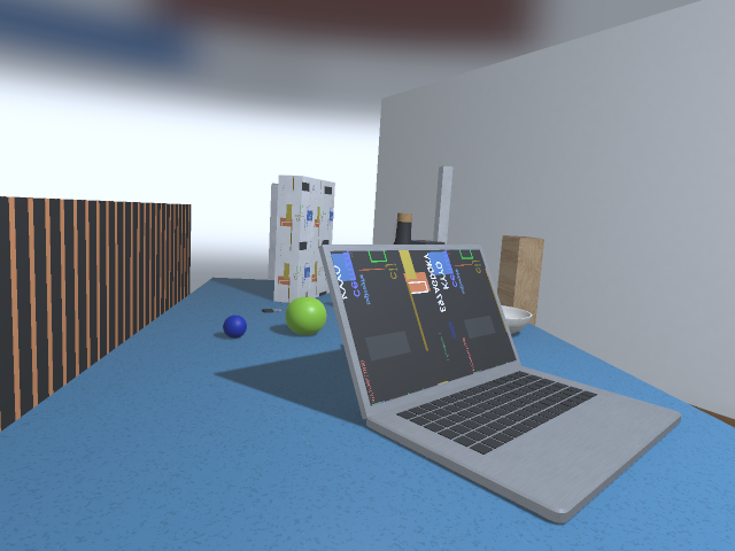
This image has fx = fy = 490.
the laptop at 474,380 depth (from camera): 66.0cm
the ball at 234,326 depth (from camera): 82.3cm
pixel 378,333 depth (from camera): 57.4cm
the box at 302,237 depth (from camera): 116.8cm
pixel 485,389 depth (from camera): 62.8cm
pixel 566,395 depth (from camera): 62.3cm
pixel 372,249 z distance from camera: 61.7cm
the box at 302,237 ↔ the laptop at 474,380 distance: 63.4cm
